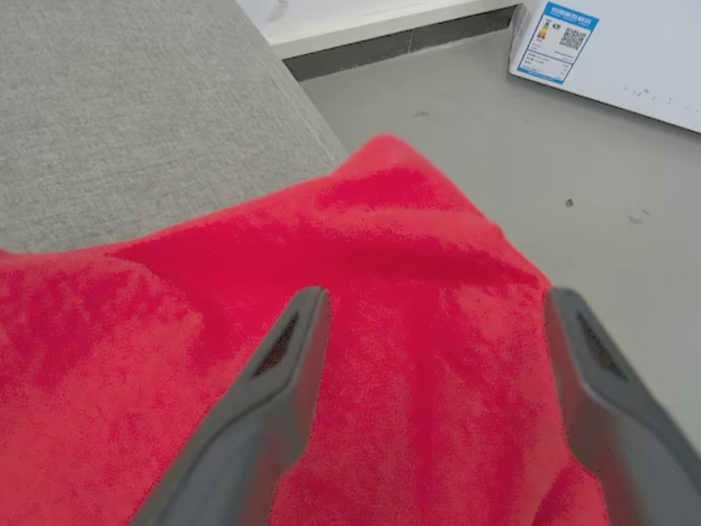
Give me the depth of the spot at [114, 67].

It's 23.0 centimetres away.

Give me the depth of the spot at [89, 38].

It's 23.7 centimetres away.

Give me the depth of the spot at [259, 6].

It's 61.4 centimetres away.

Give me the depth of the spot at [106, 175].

It's 19.5 centimetres away.

